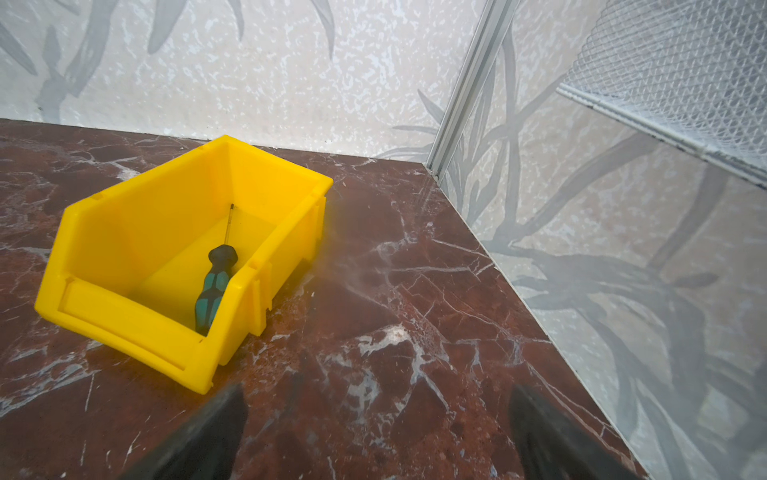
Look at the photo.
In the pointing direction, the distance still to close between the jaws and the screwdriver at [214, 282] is 11.9 centimetres.
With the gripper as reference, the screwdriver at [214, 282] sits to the left.
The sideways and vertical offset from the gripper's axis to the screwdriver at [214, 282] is 13.4 centimetres left and 3.8 centimetres down.
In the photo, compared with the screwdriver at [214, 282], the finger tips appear lower.
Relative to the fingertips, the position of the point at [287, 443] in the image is lower.
